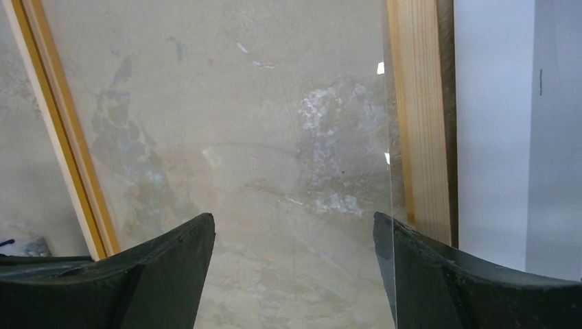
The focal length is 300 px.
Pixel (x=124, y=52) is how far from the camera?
9.0 in.
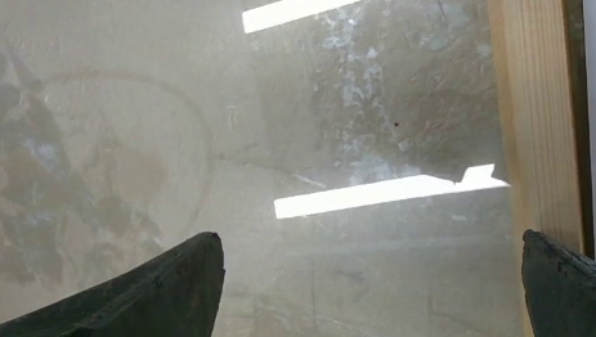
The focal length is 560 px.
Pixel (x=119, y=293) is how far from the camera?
4.1 in.
